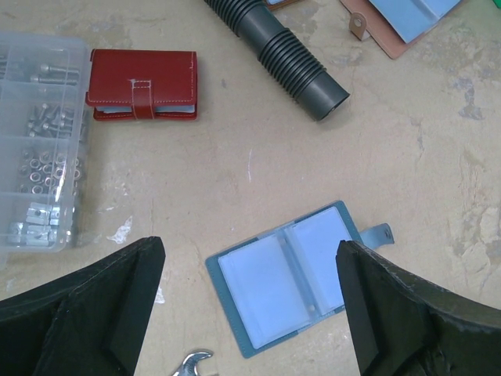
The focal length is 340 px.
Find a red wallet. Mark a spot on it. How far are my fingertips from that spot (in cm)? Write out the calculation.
Where the fingertips would meet: pixel (249, 245), depth ≈ 14.8 cm
Red wallet: pixel (143, 81), depth ≈ 33.1 cm
Forward = object depth - fingertip depth = 33.1 - 14.8 = 18.3 cm
Right of the fingertips ≈ -11.4 cm
Down from the fingertips ≈ -13.0 cm
Distance = √(forward² + right² + down²) = √(18.3² + (-11.4)² + (-13.0)²) = 25.2 cm
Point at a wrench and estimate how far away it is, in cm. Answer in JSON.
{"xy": [196, 356], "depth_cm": 32.2}
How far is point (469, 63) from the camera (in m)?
0.425
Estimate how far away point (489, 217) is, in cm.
39.0
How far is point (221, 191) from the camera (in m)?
0.356
